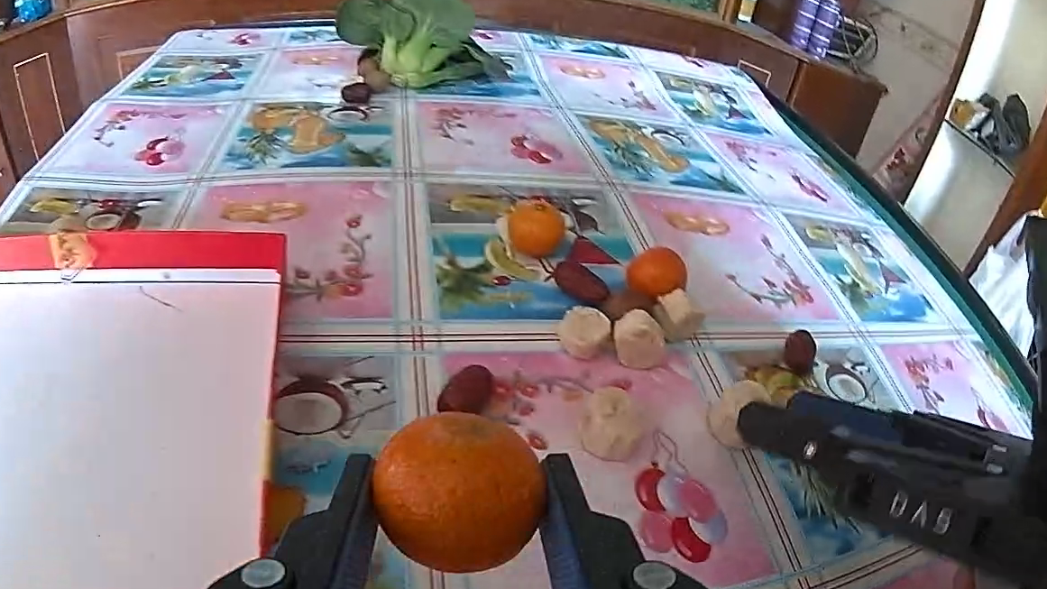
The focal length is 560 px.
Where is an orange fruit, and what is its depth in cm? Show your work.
Location: (458, 484)
Edge pixels: (372, 492), (545, 492)
Apparent span = 545 - 372 = 173 px
Physical span: about 3.2 cm
Depth = focal length * physical span / apparent span = 560 * 3.2 / 173 = 10.4 cm
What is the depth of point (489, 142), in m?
0.398
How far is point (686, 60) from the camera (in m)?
0.614
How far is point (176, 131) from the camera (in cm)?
38.0
